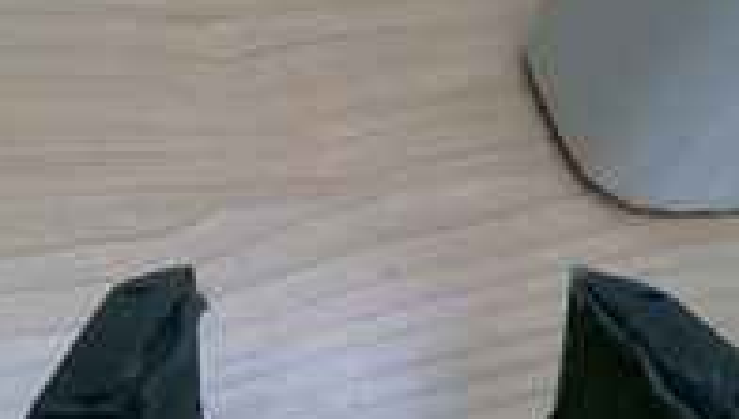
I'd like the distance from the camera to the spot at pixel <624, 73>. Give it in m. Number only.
0.183
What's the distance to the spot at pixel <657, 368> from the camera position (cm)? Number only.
8.0
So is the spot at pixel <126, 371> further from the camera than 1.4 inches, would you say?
yes
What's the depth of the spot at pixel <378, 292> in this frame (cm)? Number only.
17.0
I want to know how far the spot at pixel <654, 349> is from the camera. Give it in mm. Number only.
82
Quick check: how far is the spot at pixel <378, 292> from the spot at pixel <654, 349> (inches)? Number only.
3.6
